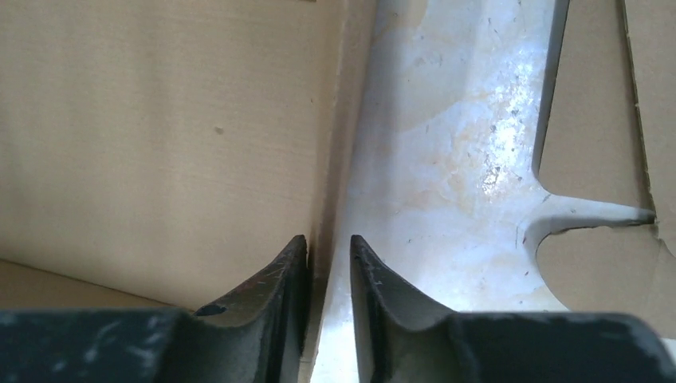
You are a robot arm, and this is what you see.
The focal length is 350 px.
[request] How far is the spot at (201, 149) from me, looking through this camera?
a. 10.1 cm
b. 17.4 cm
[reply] b.
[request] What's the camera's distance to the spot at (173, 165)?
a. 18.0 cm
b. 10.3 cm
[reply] a.
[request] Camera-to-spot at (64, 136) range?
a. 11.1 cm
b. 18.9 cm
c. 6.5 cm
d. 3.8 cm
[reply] b.
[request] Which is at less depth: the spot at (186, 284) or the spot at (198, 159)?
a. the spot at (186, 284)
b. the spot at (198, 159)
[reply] b.
